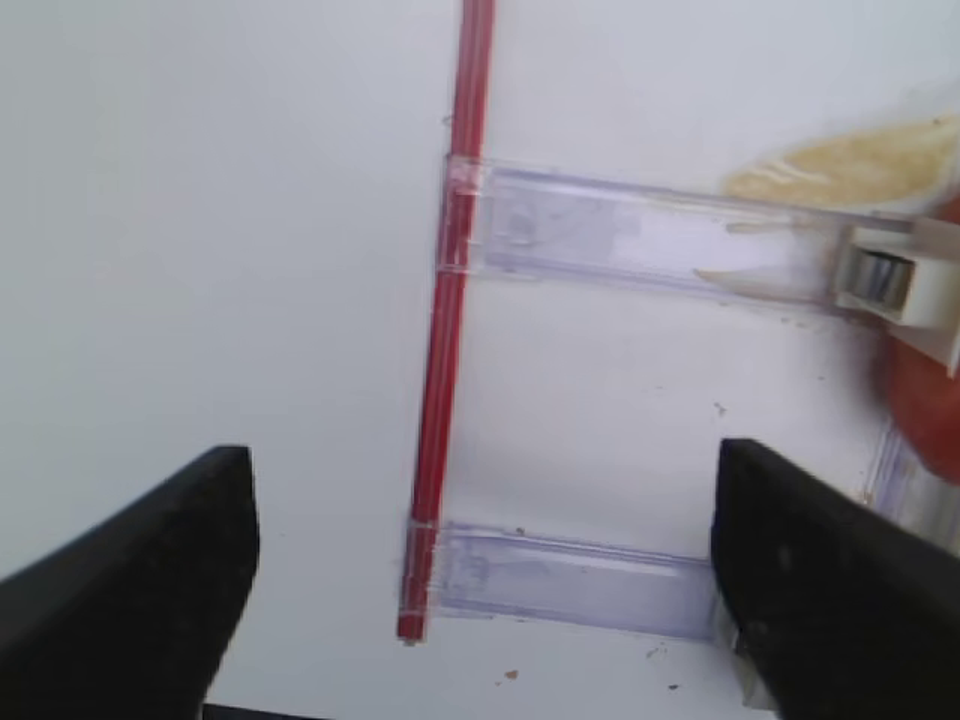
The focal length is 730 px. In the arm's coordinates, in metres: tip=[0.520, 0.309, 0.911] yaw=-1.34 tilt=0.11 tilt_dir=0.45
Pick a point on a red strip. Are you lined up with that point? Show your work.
Red strip: at (477, 71)
Going straight down, the gripper lands at: (489, 299)
Gap right in the image ≈ -0.004 m
Gap up in the image ≈ 0.075 m
Image right, in the arm's axes = (cos(yaw), sin(yaw)) = (cos(-1.34), sin(-1.34)) = (0.229, -0.973)
Image up, in the arm's axes = (-sin(yaw), cos(yaw)) = (0.973, 0.229)
Move = gap right × image right + gap up × image up = -0.004 × (0.229, -0.973) + 0.075 × (0.973, 0.229) = (0.072, 0.021) m
Goal = tip + move = (0.520, 0.309) + (0.072, 0.021) = (0.592, 0.330) m
Distance to move = √(0.072² + 0.021²) = 0.075 m
Lined up (within 0.02 m)? 0.075 ≥ 0.02, so no
